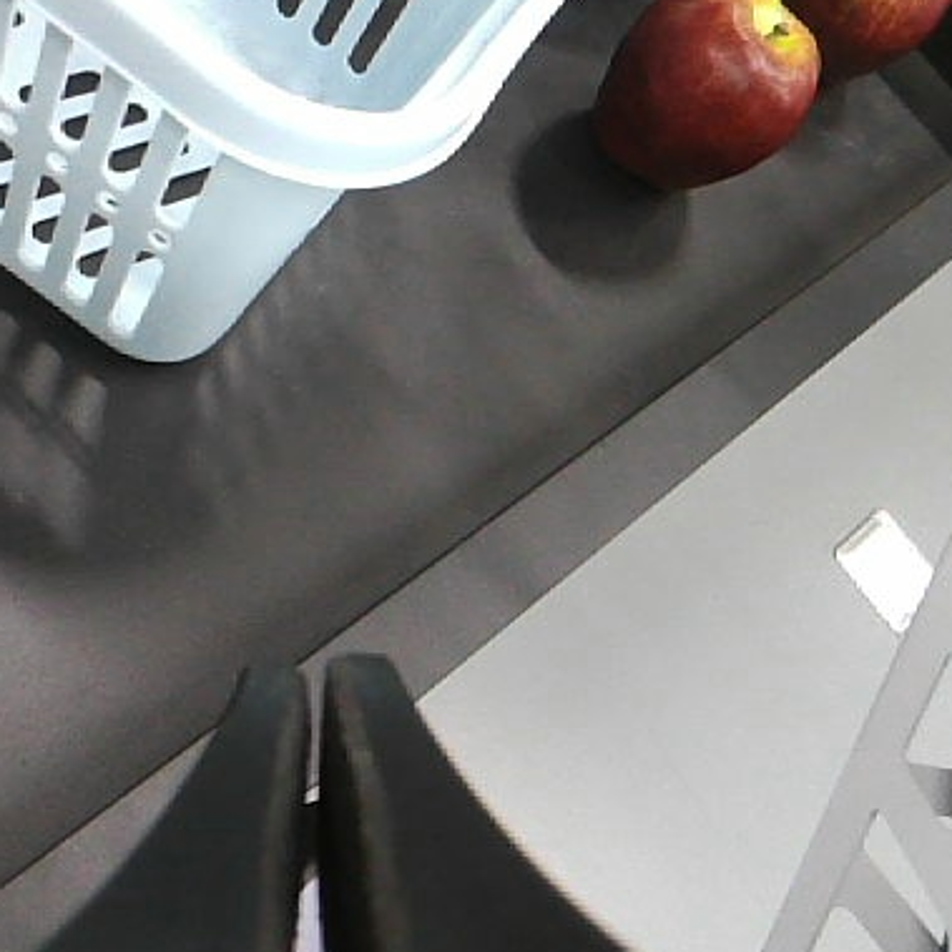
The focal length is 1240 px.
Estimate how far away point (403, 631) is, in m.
0.32
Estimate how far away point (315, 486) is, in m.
0.40
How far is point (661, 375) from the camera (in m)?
0.49
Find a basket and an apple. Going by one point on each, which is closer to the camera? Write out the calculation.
Basket: at (131, 84), depth ≈ 26.6 cm
Apple: at (712, 79), depth ≈ 47.0 cm
Comparison: 26.6 < 47.0
Closer: basket
